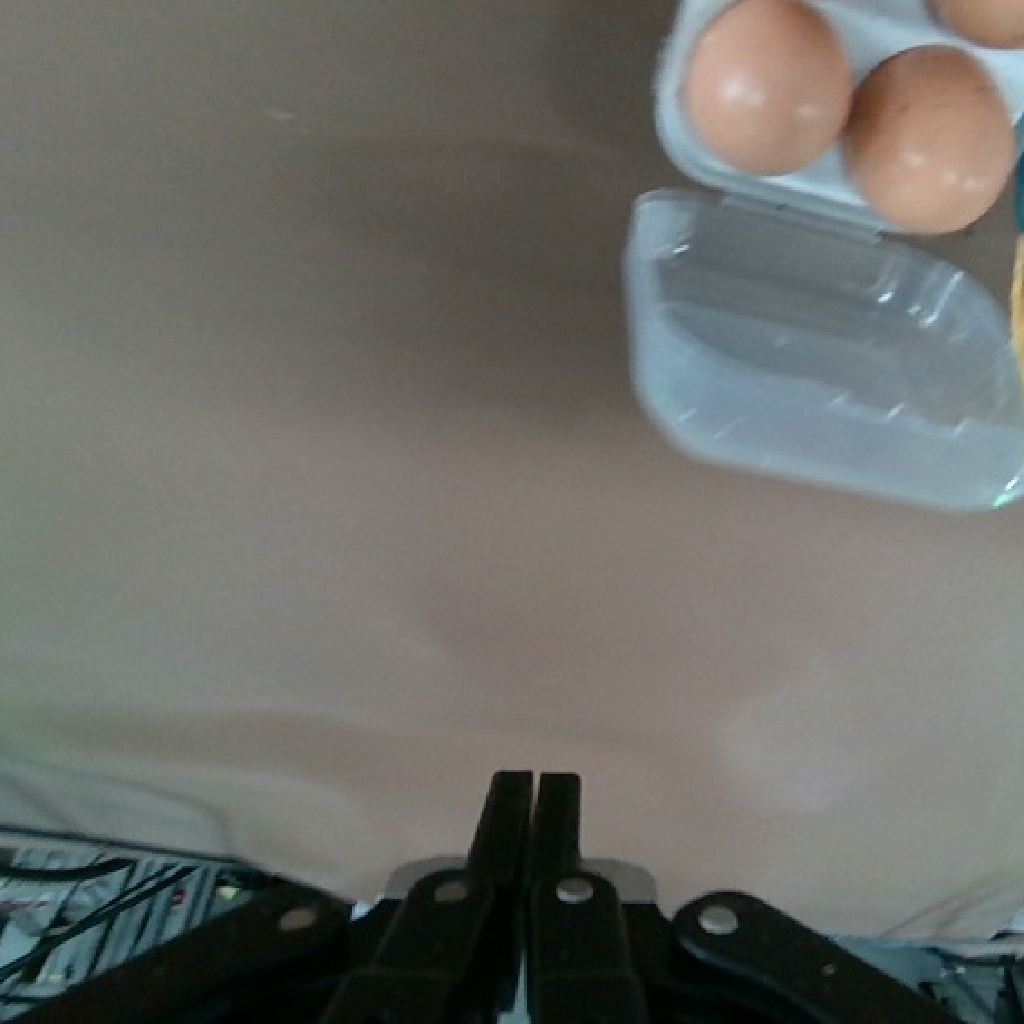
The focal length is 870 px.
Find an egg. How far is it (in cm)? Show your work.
Location: (766, 76)
Endpoints: (726, 7), (804, 163)
Size in the image = sqrt((804 - 726)^2 + (163 - 7)^2) = 174 px
Physical size: about 4.1 cm
Distance from the camera = focal length * physical size / size in the image = 870 * 4.1 / 174 = 20.5 cm
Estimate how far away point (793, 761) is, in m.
0.56
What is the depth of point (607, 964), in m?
0.10
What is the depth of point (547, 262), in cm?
30.2
